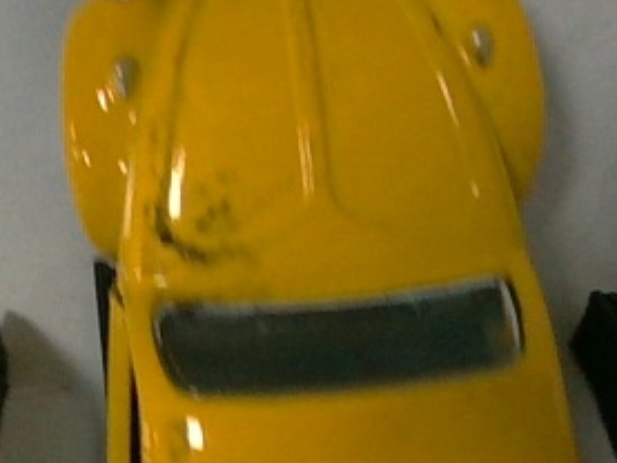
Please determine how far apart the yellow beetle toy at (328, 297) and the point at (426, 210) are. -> About 12mm
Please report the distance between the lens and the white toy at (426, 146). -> No white toy visible
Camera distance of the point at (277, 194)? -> About 80mm
